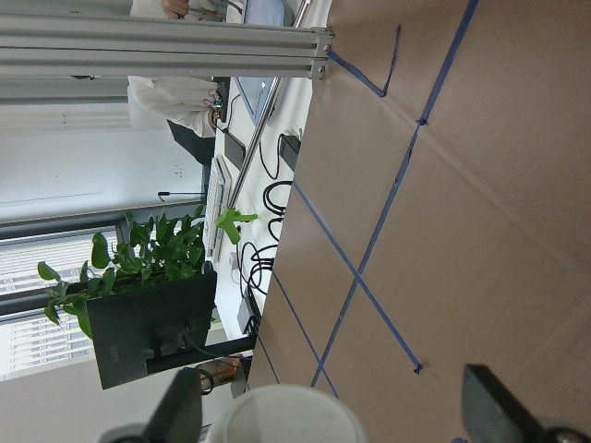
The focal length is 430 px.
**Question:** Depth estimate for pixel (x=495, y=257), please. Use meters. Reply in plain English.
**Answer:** That's 0.407 meters.

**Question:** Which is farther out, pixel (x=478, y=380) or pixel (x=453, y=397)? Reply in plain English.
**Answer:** That would be pixel (x=453, y=397).

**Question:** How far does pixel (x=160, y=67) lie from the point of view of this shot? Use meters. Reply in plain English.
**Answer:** Maybe 0.516 meters.

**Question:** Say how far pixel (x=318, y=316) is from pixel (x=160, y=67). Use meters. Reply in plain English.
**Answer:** Roughly 0.475 meters.

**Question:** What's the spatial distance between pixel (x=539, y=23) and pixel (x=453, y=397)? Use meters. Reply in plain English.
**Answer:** About 0.385 meters.

